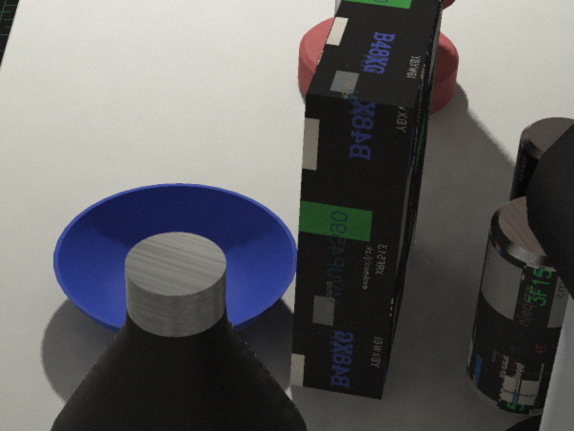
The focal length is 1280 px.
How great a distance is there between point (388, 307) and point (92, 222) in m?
0.230

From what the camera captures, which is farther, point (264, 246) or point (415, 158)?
point (264, 246)

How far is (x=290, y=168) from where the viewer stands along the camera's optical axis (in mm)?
971

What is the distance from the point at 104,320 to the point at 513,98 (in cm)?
44.9

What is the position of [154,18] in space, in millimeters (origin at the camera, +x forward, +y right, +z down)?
(1150, -118, -176)

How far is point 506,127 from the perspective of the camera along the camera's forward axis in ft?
3.374

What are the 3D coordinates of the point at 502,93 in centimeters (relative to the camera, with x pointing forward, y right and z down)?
(107.0, 18.0, -10.1)

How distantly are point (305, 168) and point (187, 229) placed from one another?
0.212m

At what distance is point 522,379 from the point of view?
74.8 cm

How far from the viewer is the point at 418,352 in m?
0.812

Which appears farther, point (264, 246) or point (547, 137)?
point (264, 246)

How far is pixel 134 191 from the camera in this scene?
874 millimetres

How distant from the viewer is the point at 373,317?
2.424 ft

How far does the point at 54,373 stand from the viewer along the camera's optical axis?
30.92 inches

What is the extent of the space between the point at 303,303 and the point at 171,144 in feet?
0.936

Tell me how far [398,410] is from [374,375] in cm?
2.7

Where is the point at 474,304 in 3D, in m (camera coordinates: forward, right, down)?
(0.852, 0.125, 0.059)

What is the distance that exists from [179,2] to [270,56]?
4.95 inches

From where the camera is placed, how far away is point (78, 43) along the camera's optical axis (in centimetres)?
110.9

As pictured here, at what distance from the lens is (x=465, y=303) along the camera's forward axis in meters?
0.852
